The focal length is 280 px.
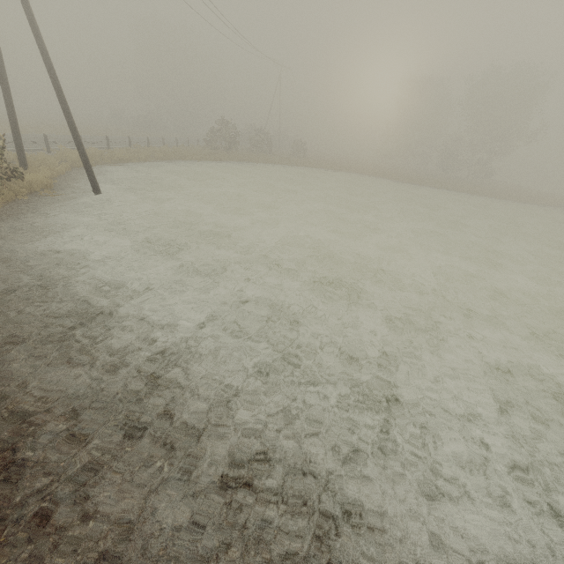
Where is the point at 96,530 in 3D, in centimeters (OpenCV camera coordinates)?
(-165, 221, 251)

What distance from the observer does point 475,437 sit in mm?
4059

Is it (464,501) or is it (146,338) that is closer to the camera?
(464,501)

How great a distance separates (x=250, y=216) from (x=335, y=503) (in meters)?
11.2

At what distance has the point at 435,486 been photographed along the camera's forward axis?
3.34m

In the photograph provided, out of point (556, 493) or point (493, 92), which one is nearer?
point (556, 493)

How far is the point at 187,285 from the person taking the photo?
6535mm

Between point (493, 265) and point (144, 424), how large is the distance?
13.2m

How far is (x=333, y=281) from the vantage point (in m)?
7.98

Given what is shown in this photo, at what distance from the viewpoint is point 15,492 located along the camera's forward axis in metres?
2.66

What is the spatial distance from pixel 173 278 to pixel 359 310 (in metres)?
4.53

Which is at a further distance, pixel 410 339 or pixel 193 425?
pixel 410 339

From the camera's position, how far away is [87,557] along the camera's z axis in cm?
235

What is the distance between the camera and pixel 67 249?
7172mm

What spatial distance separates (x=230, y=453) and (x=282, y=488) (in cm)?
69

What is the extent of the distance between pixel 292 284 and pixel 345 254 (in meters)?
3.52

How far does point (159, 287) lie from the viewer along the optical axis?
6266 mm

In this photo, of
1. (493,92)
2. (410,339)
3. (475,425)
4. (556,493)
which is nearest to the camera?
(556,493)

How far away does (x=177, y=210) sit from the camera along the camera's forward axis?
11.8 m

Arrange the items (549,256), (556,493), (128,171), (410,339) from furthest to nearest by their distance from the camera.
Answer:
(128,171) > (549,256) > (410,339) > (556,493)

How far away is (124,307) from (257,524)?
4.32 metres

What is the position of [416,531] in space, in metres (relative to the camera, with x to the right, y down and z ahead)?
(1.38, 2.57, 2.90)
